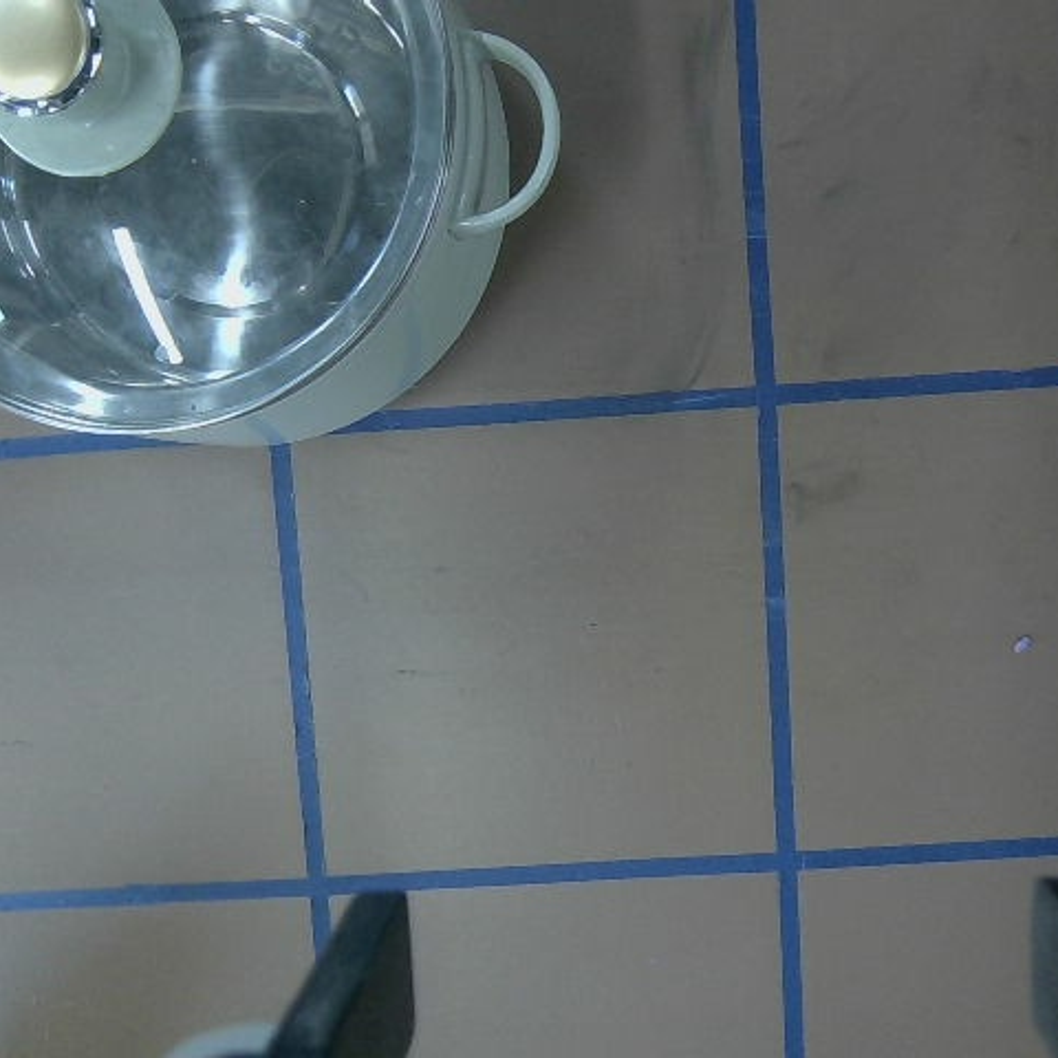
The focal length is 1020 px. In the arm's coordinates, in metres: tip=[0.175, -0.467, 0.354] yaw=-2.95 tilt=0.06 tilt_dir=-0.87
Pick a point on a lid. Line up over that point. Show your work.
Lid: at (164, 292)
Going straight down, the gripper lands at: (685, 616)
Offset right in the image ≈ -0.218 m
Offset up in the image ≈ 0.151 m
Image right, in the arm's axes = (cos(yaw), sin(yaw)) = (cos(-2.95), sin(-2.95)) = (-0.982, -0.190)
Image up, in the arm's axes = (-sin(yaw), cos(yaw)) = (0.190, -0.982)
Move = offset right * image right + offset up * image up = -0.218 * (-0.982, -0.190) + 0.151 * (0.190, -0.982) = (0.243, -0.107) m
Goal = tip + move = (0.175, -0.467) + (0.243, -0.107) = (0.418, -0.574) m
Length of the move = sqrt(0.243^2 + (-0.107)^2) = 0.266 m
Lined up to begin with (within 0.02 m)? 0.266 >= 0.02, so no
